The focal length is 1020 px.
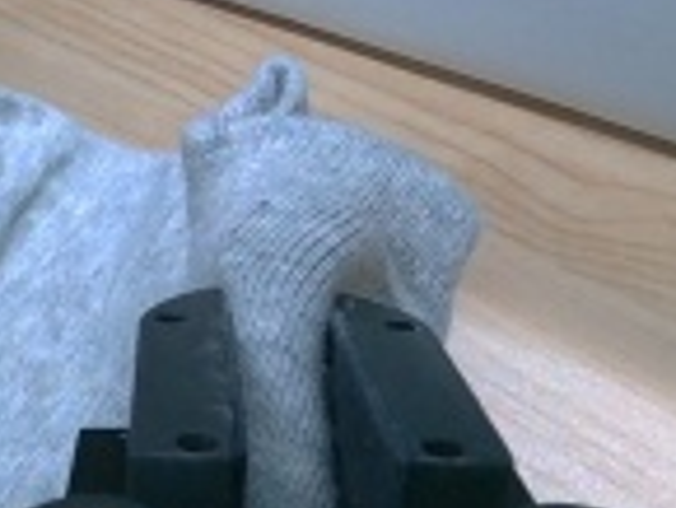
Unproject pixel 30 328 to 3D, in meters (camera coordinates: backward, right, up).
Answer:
(-0.159, -0.050, -0.012)

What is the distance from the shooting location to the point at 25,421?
14.7 centimetres

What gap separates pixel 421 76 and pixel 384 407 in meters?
0.13

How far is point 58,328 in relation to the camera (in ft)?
0.52

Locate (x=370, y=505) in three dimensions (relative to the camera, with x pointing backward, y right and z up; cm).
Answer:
(-8.1, 0.2, -2.0)

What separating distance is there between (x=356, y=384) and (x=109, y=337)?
77 millimetres

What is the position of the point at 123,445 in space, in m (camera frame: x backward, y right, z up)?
(-0.089, -0.020, -0.017)

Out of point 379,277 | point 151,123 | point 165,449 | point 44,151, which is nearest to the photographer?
point 165,449

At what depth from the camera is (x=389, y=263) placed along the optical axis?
10.4cm

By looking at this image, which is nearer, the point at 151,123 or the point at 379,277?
the point at 379,277

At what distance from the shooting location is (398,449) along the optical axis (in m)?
0.08

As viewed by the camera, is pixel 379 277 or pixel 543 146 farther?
pixel 543 146

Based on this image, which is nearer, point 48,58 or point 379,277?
point 379,277

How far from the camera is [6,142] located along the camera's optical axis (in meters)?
0.18

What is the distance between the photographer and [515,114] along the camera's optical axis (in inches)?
7.56

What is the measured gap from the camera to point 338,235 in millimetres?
97

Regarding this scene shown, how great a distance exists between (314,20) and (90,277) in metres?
0.07

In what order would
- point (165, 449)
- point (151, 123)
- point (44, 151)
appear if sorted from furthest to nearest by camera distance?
point (151, 123), point (44, 151), point (165, 449)

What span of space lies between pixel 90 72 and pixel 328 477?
145mm

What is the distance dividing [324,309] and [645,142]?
0.344 feet

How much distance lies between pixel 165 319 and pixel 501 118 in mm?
111

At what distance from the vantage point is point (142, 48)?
217mm

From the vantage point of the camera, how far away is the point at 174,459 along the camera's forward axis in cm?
7.3
